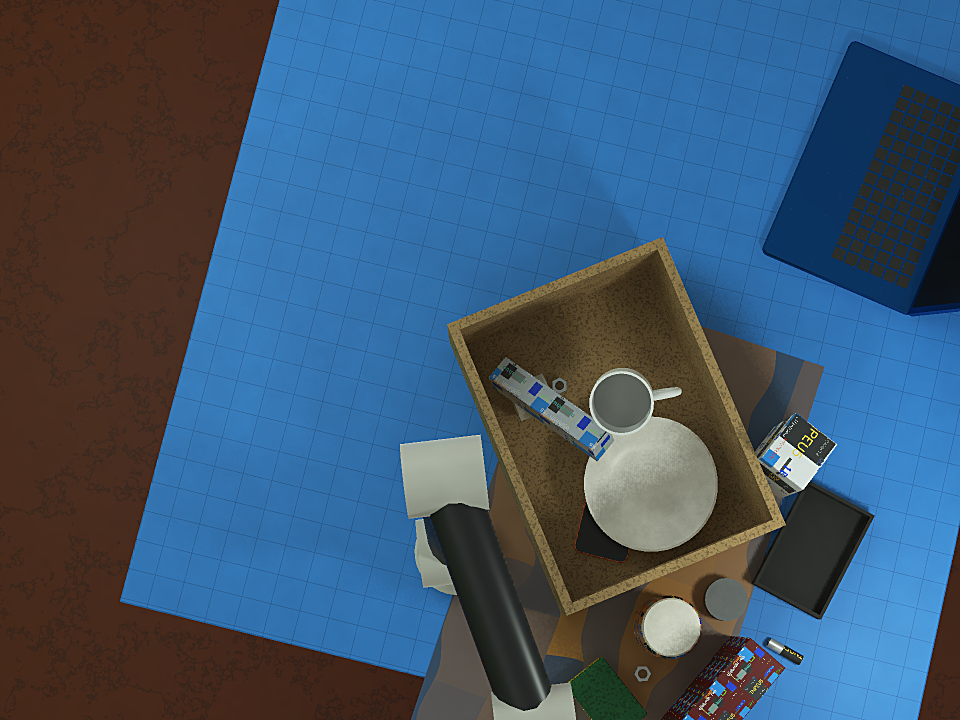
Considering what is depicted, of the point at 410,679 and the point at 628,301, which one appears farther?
the point at 410,679

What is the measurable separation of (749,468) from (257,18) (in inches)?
60.79

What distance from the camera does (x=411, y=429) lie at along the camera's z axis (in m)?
2.737

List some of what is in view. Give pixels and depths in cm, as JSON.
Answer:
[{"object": "tray", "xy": [813, 550], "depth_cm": 271.1}, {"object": "box", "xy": [551, 408], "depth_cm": 262.6}]

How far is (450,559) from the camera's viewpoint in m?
2.314

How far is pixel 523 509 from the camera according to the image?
255.2 cm

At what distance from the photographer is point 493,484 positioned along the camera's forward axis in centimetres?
272.6

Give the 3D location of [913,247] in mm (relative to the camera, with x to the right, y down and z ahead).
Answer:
(592, -154, 2753)

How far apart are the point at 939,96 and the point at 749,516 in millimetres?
638

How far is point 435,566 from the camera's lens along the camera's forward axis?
8.314ft

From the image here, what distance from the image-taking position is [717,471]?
272.5cm

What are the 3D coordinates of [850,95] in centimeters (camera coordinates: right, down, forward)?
(51.1, -36.5, 278.0)

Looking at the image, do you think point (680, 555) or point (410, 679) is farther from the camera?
point (410, 679)

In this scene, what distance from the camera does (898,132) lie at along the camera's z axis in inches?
109.17

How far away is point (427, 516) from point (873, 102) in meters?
0.927

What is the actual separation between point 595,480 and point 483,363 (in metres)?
0.222

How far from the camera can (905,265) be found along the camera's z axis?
2.749 meters
